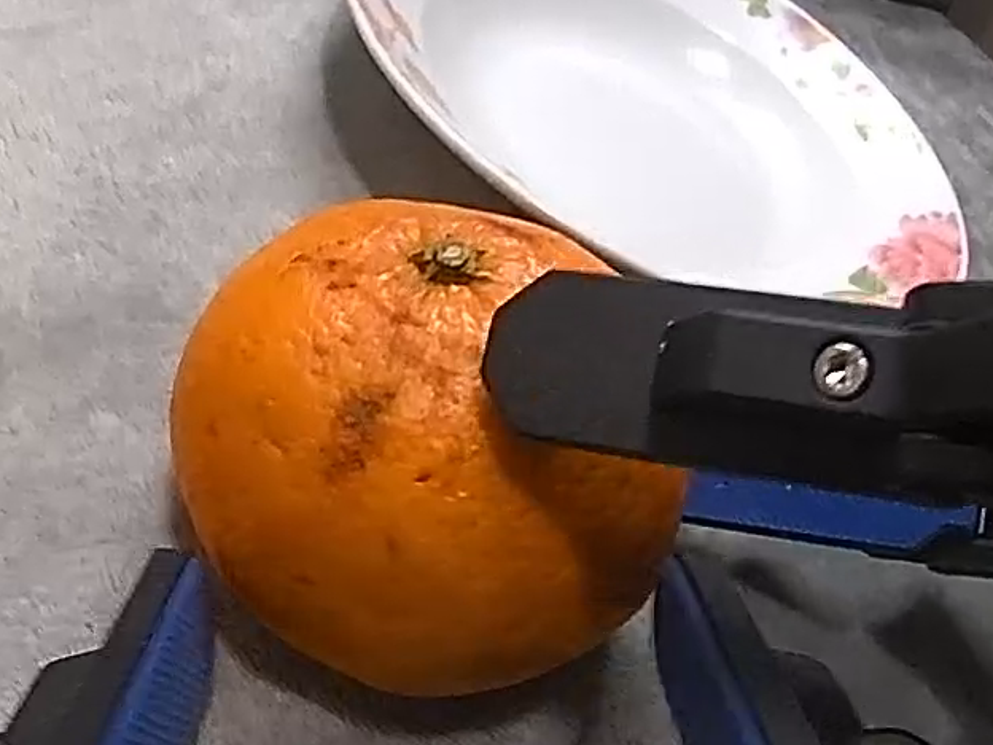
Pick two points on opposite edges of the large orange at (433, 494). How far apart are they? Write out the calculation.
Real size ≈ 6.6 cm
Edges: (329, 207), (504, 689)
Size in the image = √((504 − 329)² + (689 − 207)²) = 513 px
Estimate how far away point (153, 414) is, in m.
0.154
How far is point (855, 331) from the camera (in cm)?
8.1
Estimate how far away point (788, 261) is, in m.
0.235
